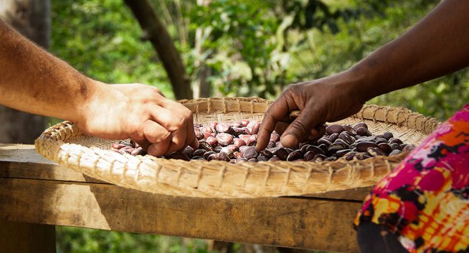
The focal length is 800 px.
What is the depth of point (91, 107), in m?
1.22
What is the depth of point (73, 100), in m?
1.22
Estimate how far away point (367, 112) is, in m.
1.60
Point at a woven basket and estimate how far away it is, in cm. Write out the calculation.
Position in the image: (224, 172)
Endpoints: (38, 152), (436, 125)
Apparent span = √((436 - 38)² + (152 - 125)²) = 399 px
Real span ≈ 55.0 cm
Depth = focal length · real span / apparent span = 800 · 55.0 / 399 = 110.3 cm
